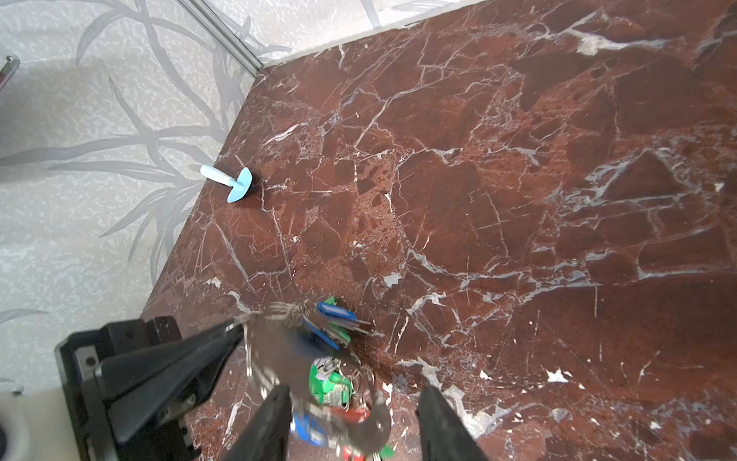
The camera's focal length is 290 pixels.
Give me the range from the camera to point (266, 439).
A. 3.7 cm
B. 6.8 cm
B. 6.8 cm
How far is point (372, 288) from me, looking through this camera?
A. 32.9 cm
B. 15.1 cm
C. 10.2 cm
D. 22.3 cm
A. 32.9 cm
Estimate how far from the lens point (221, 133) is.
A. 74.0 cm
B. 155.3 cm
A. 74.0 cm
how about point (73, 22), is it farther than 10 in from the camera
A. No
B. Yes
B. Yes
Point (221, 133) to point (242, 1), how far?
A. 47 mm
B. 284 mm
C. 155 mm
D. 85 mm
B. 284 mm
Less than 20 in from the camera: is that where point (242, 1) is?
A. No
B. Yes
A. No
